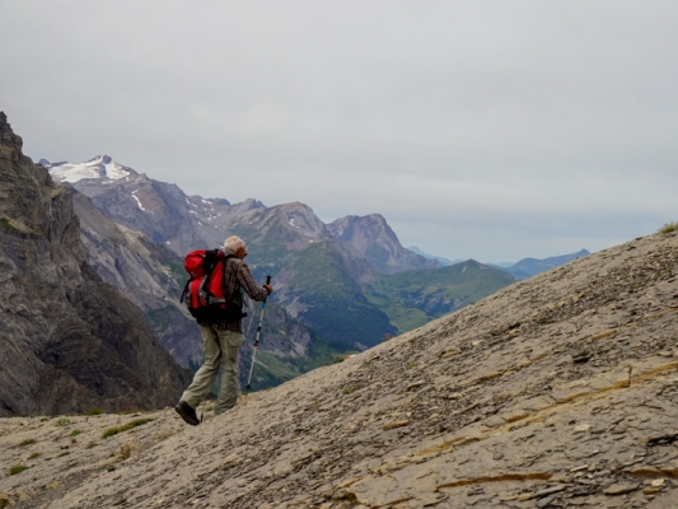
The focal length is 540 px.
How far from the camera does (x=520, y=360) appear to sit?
10.3 metres

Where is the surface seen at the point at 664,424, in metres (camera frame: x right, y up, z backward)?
(3.82, -2.00, -6.37)

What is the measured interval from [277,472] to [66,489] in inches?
387

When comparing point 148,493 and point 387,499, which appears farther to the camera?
point 148,493

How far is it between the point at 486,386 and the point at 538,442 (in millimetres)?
2732

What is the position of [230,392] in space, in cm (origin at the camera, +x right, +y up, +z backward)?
(-333, -425, -1669)

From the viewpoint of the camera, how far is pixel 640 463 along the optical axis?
5887 mm

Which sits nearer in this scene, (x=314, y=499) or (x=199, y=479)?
(x=314, y=499)

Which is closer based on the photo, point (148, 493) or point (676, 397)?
point (676, 397)

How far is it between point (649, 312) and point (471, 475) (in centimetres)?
546

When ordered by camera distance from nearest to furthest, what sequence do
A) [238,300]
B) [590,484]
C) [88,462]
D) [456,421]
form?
[590,484] < [456,421] < [238,300] < [88,462]

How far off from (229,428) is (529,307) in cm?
845

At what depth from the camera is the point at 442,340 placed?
14.7m

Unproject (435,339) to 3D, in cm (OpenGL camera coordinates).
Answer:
(272, -239, -1529)

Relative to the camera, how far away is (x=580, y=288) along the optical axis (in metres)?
13.6

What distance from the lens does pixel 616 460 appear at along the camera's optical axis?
19.9ft

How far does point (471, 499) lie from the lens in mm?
6396

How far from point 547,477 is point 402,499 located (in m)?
1.80

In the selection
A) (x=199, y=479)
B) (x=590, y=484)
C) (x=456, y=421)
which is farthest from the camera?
(x=199, y=479)

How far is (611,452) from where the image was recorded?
623 cm

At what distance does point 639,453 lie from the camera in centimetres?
605

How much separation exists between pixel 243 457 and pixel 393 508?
5336mm

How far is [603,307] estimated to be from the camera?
11.4 m
